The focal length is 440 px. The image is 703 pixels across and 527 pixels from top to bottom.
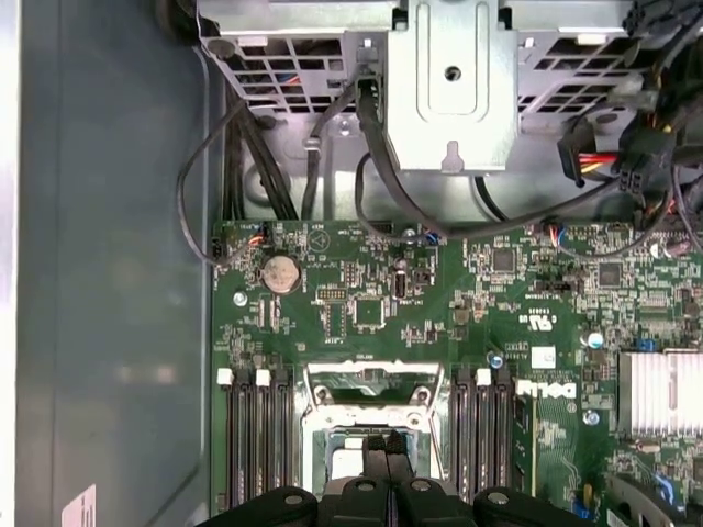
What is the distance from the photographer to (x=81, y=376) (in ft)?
0.449

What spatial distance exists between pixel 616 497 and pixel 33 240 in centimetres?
26.0

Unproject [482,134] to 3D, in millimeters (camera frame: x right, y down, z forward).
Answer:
(49, -50, 160)

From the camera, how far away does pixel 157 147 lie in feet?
0.611

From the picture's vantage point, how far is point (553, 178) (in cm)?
25.3

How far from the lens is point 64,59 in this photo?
4.94 inches

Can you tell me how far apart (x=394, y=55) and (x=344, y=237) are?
0.343ft

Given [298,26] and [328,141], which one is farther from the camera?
[328,141]

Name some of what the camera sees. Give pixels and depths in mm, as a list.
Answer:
- metal drive cage (450,99): 160 mm
- cpu cover (368,387): 242 mm

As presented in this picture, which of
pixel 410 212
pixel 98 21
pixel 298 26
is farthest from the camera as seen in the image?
pixel 410 212

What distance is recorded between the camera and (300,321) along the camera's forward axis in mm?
244

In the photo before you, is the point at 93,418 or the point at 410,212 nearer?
the point at 93,418

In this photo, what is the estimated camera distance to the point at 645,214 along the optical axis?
0.764ft

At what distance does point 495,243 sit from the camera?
240 mm

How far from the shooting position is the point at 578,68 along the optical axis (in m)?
0.192

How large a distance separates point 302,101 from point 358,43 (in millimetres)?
68

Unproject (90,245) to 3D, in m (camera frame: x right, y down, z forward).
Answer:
(-0.084, -0.008, 0.141)

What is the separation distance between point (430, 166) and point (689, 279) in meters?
0.179
